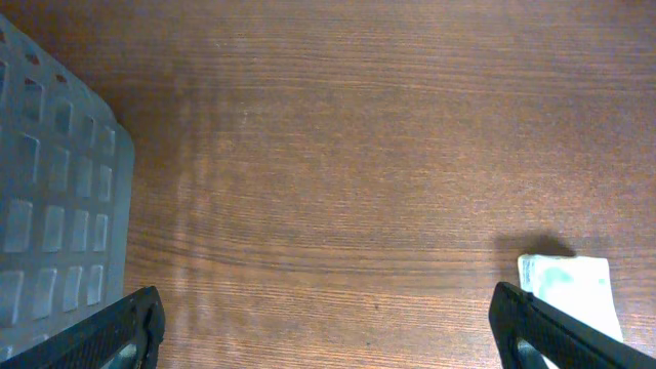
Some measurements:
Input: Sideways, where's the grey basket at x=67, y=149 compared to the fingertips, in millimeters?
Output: Looks like 172 mm left.
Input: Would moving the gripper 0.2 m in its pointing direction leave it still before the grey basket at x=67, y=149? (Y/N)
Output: N
